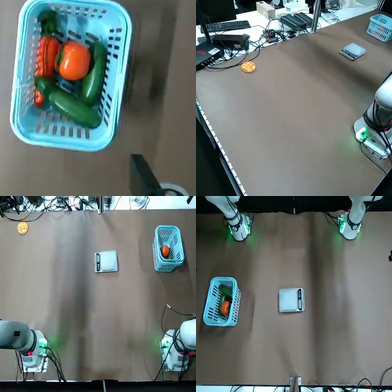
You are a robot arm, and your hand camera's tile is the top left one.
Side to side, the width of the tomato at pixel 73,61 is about 71 mm.
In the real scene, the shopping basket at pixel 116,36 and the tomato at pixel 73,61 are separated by 100 mm, point to point.
